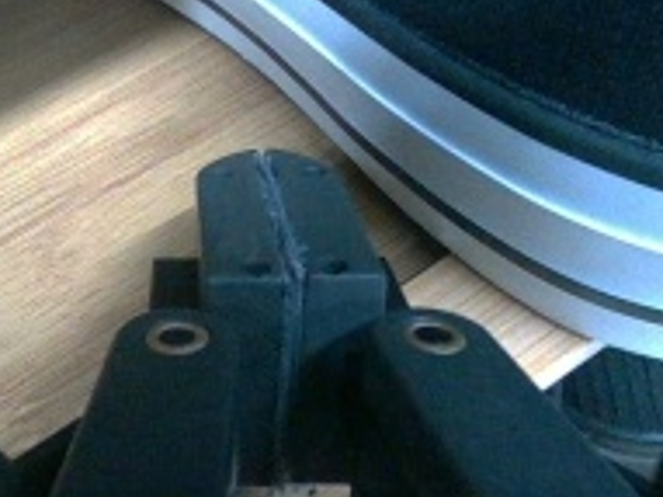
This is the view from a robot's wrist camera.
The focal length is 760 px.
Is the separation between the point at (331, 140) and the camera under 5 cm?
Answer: no
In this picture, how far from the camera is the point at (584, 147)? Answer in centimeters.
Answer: approx. 10.2 cm
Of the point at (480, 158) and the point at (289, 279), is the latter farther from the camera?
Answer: no
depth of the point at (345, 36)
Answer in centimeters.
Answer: approx. 11.5 cm
